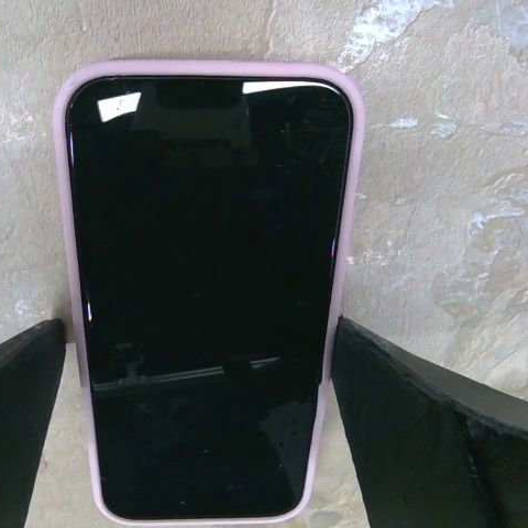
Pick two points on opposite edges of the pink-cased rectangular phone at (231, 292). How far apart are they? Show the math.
True size ≈ 7.6 cm
Edge pixels: (70, 292), (341, 292)
Size in the image = 341 − 70 = 271 px
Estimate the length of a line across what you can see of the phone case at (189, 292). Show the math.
True size ≈ 7.6 cm
Edge pixels: (70, 292), (341, 292)
Size in the image = 341 − 70 = 271 px
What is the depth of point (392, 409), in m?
0.098
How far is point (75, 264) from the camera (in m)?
0.131
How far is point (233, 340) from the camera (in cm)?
13.9
